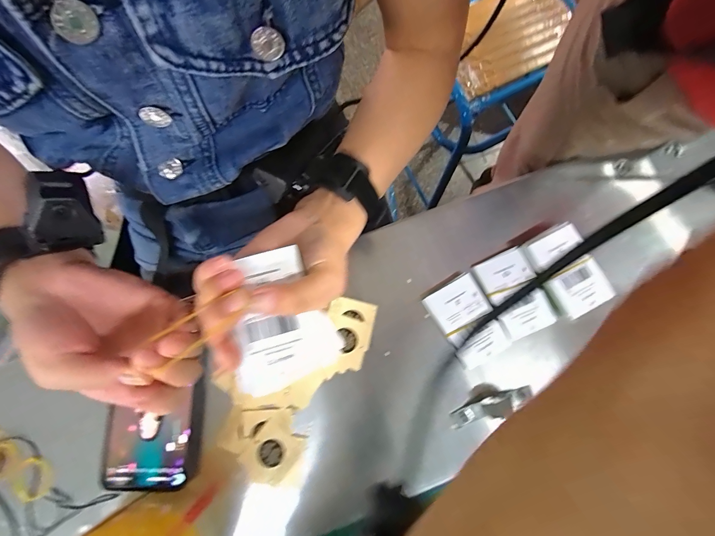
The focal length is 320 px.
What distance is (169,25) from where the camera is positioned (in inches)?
5.63

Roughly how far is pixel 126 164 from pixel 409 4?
0.230 metres

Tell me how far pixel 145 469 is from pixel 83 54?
0.305 metres

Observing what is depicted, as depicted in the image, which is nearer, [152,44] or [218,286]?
[152,44]

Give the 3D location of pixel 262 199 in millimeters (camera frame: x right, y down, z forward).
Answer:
(-96, -69, 325)

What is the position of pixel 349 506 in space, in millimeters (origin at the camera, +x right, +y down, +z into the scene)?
(-9, 271, 365)

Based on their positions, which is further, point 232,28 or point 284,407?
point 284,407

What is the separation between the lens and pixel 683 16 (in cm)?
22.3

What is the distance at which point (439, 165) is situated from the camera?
1.058m

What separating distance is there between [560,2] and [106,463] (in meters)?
0.986

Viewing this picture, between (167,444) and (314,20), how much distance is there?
0.335m

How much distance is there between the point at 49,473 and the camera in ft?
0.949

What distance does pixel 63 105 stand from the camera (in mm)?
172

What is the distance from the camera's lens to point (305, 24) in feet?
0.531

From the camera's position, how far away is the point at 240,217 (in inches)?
13.17

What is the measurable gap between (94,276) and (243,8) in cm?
18.4

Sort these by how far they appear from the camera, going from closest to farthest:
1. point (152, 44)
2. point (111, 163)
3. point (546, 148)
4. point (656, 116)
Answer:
point (152, 44), point (111, 163), point (656, 116), point (546, 148)

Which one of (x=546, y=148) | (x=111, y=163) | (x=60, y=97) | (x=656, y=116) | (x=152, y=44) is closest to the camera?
(x=152, y=44)

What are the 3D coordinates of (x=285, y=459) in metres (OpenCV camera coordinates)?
(-0.064, 0.170, 0.285)

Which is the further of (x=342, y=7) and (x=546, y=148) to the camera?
(x=546, y=148)

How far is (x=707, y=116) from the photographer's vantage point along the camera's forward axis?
25.8cm

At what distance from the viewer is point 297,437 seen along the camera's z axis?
288mm

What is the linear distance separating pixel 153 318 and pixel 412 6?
0.272 m
